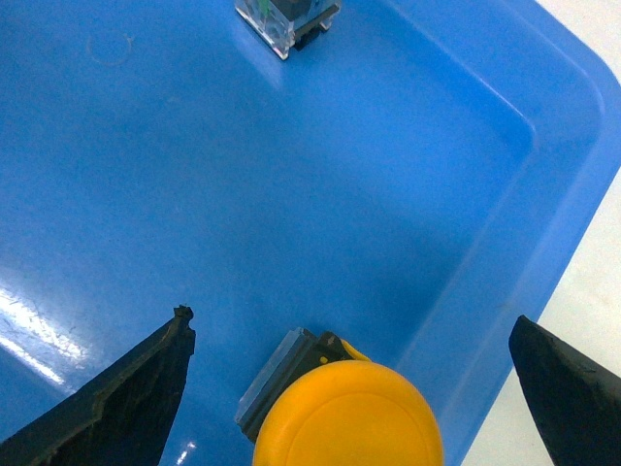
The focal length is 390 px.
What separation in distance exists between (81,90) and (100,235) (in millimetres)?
59

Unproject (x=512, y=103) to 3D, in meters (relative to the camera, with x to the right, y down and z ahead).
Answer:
(0.097, -0.068, 0.189)

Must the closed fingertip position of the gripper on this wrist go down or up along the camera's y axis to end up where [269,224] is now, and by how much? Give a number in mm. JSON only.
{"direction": "up", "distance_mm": 29}

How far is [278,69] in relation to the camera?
16.8 cm

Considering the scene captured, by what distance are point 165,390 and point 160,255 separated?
2.70 inches

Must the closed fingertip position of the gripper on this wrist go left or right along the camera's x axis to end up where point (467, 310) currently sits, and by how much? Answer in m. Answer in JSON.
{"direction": "right", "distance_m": 0.048}

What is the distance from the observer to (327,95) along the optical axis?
0.170 m

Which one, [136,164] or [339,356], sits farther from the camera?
[136,164]

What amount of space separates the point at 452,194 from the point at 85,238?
0.492 feet

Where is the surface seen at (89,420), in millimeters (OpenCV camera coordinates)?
(-37, 30, 64)

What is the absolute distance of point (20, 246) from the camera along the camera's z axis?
133mm

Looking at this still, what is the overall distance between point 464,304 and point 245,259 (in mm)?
86

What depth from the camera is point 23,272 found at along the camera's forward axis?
0.431 feet

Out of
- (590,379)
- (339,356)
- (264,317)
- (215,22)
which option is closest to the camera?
(590,379)

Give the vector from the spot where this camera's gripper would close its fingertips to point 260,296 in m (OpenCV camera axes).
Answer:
(-0.030, -0.002, 0.046)

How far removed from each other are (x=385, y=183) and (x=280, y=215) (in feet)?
0.159

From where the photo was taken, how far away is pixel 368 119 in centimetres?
17.3

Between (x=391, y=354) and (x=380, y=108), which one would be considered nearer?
(x=391, y=354)

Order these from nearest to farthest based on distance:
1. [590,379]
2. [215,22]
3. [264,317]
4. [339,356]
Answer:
[590,379], [339,356], [264,317], [215,22]

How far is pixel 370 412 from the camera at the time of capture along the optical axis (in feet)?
0.242

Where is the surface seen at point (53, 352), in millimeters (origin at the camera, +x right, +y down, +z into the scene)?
(-87, 37, 128)

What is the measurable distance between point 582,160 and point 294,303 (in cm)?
13.2

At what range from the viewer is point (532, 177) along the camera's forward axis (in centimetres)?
17.5

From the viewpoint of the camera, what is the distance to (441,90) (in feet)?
0.601

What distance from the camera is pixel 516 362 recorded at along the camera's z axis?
98mm

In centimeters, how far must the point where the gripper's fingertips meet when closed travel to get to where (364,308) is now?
5.4
